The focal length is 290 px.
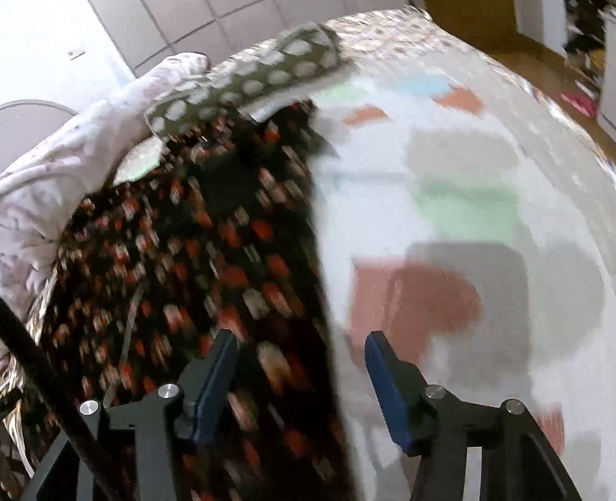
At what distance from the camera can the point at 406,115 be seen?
1.040 ft

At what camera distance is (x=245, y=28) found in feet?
4.895

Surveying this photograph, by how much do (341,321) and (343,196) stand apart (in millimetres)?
122

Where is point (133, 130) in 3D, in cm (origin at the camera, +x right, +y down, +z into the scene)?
(-47.0, -33.3, 61.8)

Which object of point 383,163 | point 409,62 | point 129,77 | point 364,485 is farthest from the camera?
point 129,77

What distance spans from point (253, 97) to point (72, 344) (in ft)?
1.653

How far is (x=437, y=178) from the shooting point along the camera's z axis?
23.6cm

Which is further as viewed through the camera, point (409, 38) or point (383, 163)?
point (409, 38)

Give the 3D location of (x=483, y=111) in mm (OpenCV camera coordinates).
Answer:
(222, -178, 278)

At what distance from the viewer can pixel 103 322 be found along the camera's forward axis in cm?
25.2

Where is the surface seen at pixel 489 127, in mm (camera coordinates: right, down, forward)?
(209, -144, 257)

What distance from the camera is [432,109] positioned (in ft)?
1.016

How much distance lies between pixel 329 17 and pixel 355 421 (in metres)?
2.125

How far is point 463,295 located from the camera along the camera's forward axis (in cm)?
16.9

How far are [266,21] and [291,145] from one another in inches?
74.34

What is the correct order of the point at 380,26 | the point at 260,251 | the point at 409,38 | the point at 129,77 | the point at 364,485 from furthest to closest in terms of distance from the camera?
the point at 129,77
the point at 380,26
the point at 409,38
the point at 260,251
the point at 364,485

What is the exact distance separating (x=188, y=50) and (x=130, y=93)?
4.767 ft

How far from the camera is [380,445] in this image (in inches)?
5.23

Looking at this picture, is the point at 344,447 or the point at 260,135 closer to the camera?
the point at 344,447

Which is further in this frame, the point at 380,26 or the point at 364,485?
the point at 380,26

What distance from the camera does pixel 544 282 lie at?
14.9 cm

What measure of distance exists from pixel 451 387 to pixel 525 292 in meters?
0.084

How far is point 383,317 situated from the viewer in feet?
0.594
